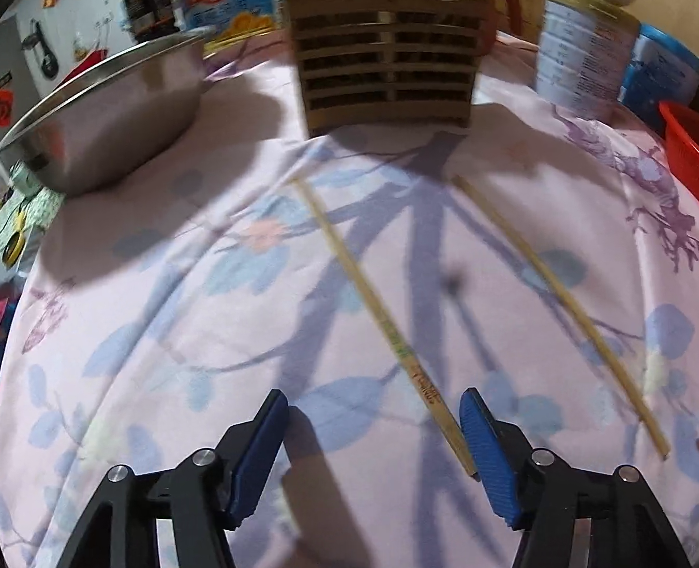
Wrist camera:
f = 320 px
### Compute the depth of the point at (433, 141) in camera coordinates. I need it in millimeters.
225 millimeters

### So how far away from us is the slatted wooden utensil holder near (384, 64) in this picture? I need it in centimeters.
19.3 centimeters

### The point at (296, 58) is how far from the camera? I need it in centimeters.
18.1 centimeters

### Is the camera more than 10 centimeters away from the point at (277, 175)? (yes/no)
yes

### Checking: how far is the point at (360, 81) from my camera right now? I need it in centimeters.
20.4 centimeters

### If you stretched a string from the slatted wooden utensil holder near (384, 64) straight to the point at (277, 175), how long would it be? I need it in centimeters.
11.4 centimeters

